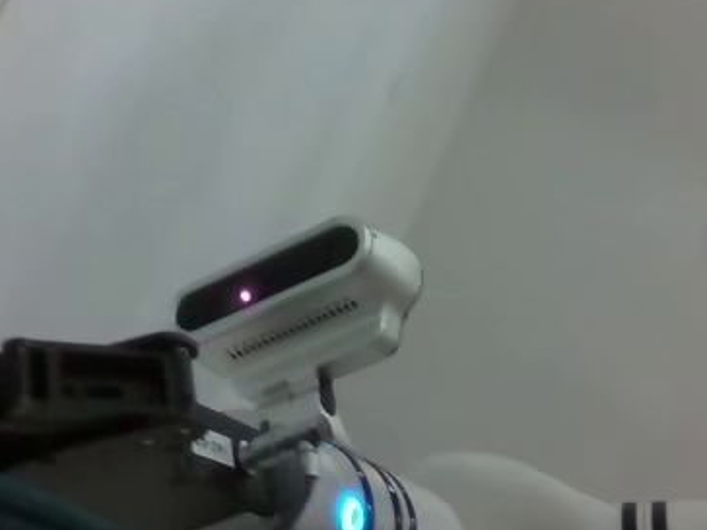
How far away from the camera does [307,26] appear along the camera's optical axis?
41.26 inches

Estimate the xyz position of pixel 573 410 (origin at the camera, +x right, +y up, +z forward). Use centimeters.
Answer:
(29.9, -19.8, 164.3)

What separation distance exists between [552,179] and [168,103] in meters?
0.942

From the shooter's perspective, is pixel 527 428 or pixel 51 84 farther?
pixel 527 428

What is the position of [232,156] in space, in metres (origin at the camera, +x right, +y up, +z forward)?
(-0.104, 0.094, 1.010)

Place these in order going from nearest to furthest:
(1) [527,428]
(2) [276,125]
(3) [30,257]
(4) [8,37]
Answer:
(4) [8,37], (3) [30,257], (2) [276,125], (1) [527,428]

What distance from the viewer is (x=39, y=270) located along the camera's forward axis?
790mm

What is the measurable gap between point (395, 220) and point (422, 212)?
120mm

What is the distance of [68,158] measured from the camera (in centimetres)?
76.9

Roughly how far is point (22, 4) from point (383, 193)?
833 mm

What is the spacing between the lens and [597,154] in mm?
1714

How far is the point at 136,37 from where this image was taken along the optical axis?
2.584 ft

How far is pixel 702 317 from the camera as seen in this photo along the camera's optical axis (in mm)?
1672

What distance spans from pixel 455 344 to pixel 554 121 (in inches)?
14.09

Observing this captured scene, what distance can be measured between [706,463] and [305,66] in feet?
2.870

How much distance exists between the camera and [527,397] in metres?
1.645

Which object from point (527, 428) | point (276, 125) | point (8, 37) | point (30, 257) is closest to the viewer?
point (8, 37)

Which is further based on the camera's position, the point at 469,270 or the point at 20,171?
the point at 469,270

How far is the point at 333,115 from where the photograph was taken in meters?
1.198

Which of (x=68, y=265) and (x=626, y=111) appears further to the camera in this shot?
(x=626, y=111)

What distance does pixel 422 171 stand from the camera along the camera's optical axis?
159.5cm

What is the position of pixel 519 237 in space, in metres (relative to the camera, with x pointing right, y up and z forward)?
(0.235, 0.039, 1.692)

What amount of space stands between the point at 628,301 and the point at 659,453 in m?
0.209
